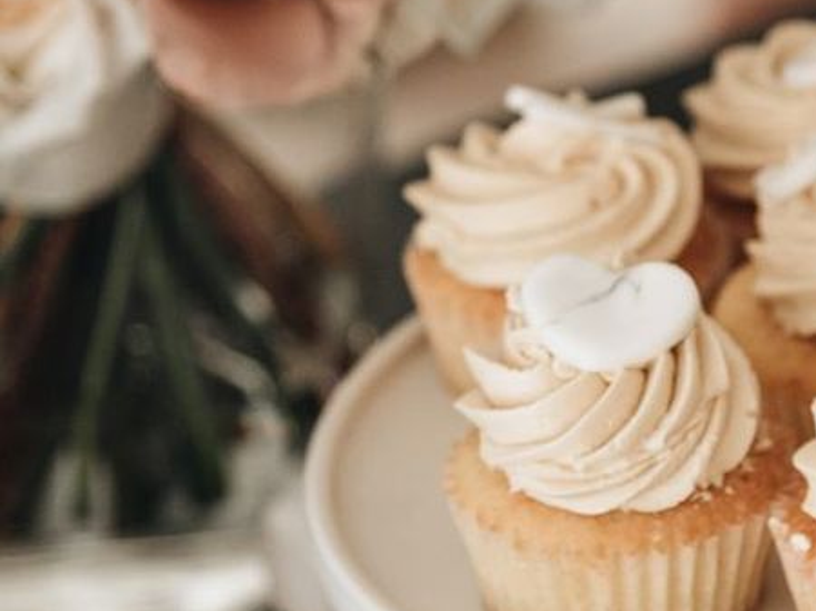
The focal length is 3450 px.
What's the distance from my viewpoint to the spot at x=120, y=610?
1. 42.5 cm
2. 95.4 cm
3. 143.0 cm
4. 63.7 cm
2
Estimate depth: the white fondant heart located at x=608, y=310.
1. 349.3 cm
2. 67.7 cm
3. 117.0 cm
4. 202.2 cm
2
need distance the buttercream frosting swirl located at x=615, y=423 to the white fondant heart located at x=608, y=310
2.3 cm
Please report the distance between the lens and the buttercream frosting swirl located at x=615, y=423.
1. 135.8 cm
2. 67.1 cm
2
